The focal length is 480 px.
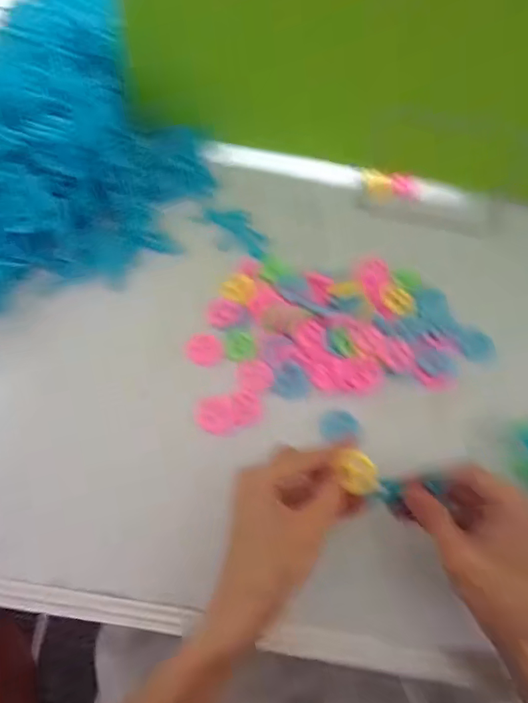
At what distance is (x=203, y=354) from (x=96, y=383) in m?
0.121

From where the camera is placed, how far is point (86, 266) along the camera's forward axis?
0.452m

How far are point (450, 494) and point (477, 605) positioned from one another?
67mm

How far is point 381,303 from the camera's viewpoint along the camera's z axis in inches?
18.12

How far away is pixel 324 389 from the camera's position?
424 mm

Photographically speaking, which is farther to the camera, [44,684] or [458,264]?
[44,684]

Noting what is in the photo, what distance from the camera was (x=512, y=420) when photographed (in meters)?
0.421

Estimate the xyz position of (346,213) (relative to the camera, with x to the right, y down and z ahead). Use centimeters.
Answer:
(8.2, -14.4, 50.9)

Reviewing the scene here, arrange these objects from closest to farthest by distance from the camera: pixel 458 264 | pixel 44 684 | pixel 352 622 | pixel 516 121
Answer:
1. pixel 352 622
2. pixel 458 264
3. pixel 516 121
4. pixel 44 684

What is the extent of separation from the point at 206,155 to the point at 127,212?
0.365ft

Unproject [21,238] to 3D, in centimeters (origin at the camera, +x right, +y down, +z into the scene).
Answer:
(-22.1, -10.3, 41.0)

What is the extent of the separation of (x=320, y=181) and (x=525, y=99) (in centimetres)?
30.2

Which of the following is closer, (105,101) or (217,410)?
(217,410)

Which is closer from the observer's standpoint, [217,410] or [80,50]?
[217,410]

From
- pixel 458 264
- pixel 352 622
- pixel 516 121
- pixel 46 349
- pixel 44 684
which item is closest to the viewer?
pixel 352 622

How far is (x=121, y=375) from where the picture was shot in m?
0.481

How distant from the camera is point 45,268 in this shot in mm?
427

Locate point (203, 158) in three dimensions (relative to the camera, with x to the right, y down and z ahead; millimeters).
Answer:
(-67, -206, 503)

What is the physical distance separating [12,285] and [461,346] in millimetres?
407

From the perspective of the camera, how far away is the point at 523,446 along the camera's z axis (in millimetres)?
411

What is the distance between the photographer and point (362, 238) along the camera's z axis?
1.616 ft

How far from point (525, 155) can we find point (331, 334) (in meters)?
0.406

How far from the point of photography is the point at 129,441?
1.573ft
